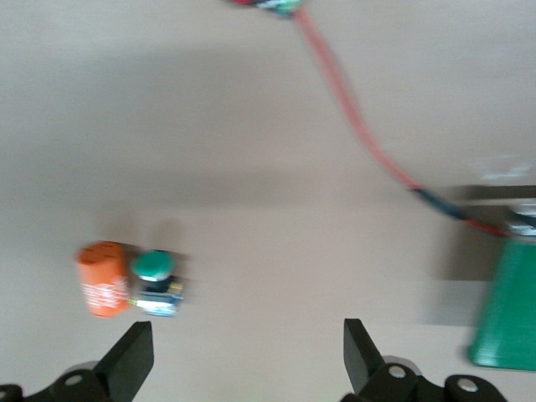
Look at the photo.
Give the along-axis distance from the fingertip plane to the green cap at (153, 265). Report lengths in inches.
7.6 inches
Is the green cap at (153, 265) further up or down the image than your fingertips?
up
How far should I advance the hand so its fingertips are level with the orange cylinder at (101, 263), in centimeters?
18.4 centimeters
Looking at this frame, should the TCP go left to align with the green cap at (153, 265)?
yes
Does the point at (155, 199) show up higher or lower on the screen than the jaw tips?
higher
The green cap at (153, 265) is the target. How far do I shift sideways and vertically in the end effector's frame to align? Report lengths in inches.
left: 4.7 inches and down: 0.9 inches
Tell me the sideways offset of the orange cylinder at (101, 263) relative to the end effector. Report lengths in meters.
left: 0.173 meters
